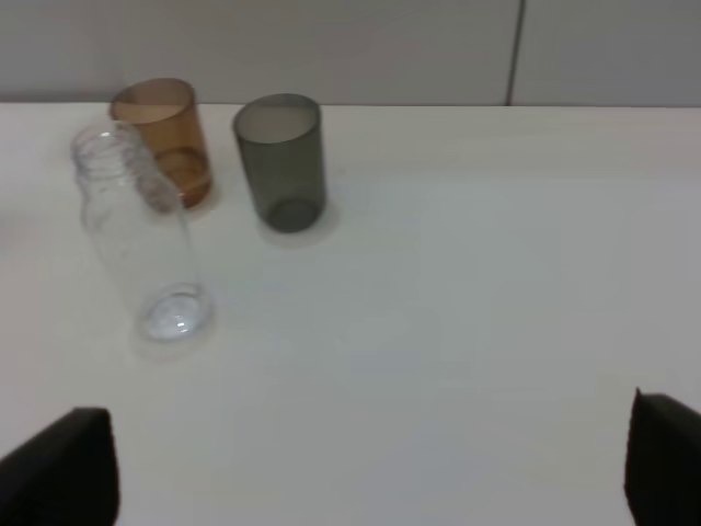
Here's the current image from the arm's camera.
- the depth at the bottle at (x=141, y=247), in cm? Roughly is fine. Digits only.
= 41
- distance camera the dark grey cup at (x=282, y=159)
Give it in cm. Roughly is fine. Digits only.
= 50
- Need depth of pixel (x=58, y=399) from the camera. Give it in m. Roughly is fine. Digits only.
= 0.45
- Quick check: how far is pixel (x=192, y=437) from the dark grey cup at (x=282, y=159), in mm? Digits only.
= 207
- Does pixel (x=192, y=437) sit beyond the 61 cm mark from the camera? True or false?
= false
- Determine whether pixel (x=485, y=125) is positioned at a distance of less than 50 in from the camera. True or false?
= true
